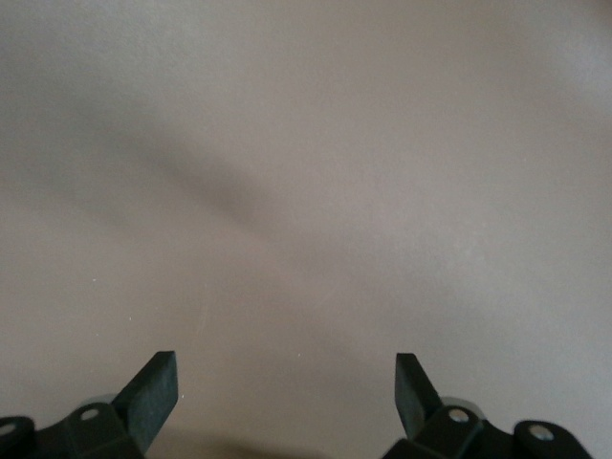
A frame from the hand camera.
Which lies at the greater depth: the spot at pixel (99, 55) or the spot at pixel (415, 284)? spot at pixel (415, 284)
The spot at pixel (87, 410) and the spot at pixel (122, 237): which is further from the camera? spot at pixel (122, 237)
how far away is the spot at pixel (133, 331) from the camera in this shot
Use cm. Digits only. 30.7
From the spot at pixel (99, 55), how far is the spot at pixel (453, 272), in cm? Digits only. 31.8
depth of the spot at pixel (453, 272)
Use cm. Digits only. 31.8
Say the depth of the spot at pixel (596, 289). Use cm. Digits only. 33.3
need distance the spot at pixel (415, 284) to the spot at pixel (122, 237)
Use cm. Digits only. 24.2
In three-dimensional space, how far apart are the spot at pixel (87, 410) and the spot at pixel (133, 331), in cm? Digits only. 22.2
